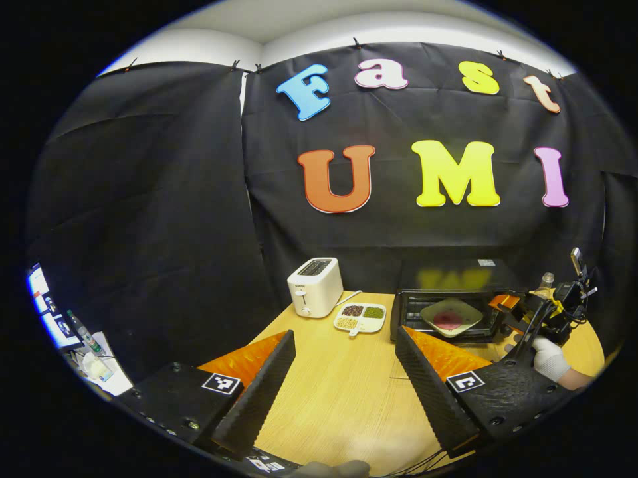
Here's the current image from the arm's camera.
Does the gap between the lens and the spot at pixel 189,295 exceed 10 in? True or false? True
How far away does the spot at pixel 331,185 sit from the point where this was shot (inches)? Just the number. 30.2
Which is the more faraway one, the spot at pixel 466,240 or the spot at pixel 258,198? spot at pixel 258,198
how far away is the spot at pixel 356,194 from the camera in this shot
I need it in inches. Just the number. 29.2
